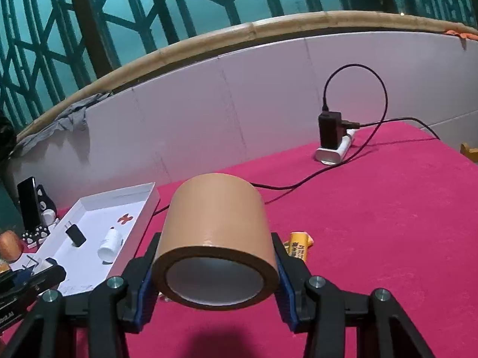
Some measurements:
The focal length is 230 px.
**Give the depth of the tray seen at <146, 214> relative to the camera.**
About 0.43 meters.

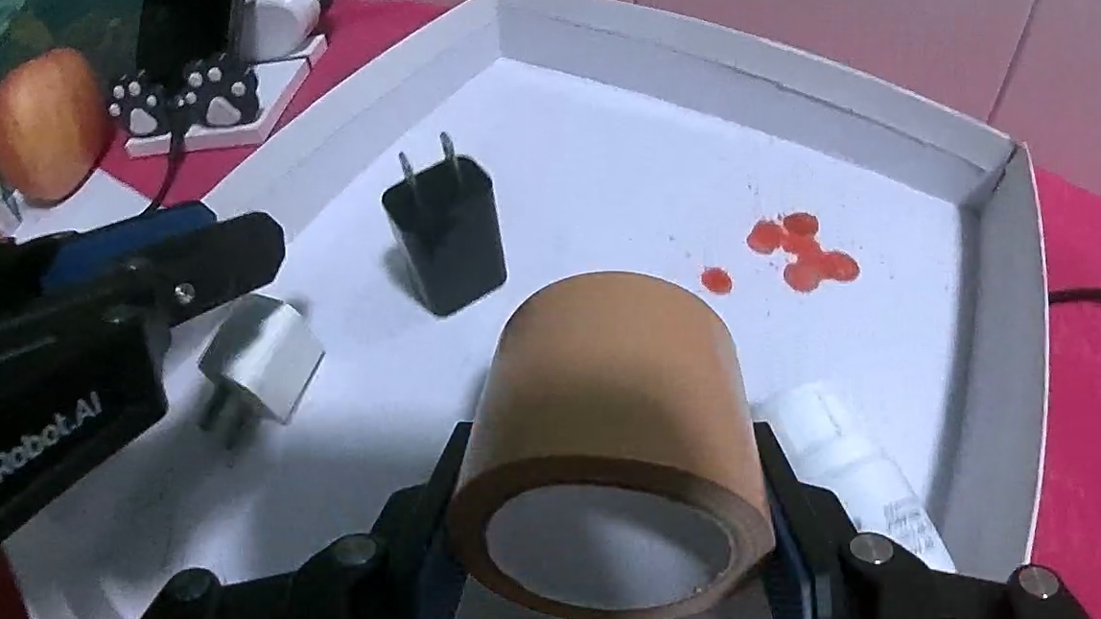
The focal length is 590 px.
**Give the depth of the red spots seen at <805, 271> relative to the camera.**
About 0.20 meters.

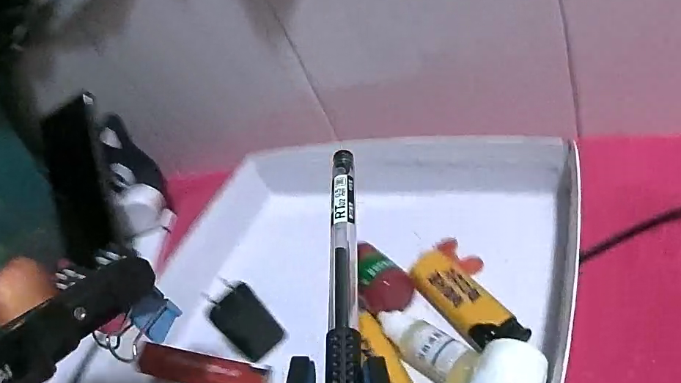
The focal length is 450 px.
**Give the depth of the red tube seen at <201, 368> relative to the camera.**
About 0.24 meters.

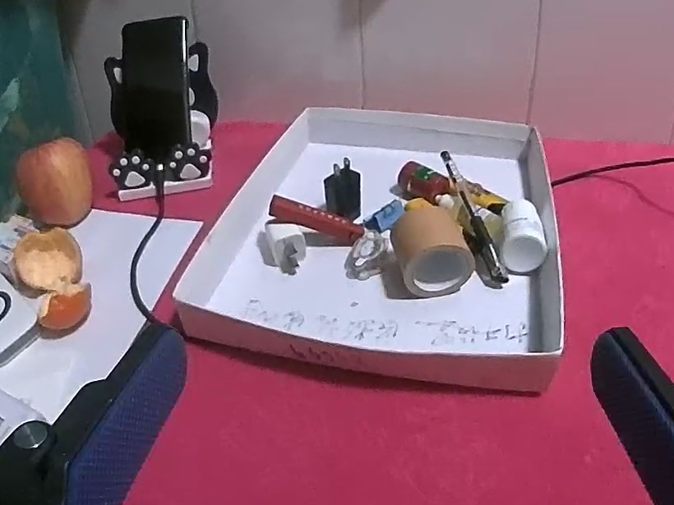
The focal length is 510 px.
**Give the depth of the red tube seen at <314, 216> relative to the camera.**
About 0.40 meters.

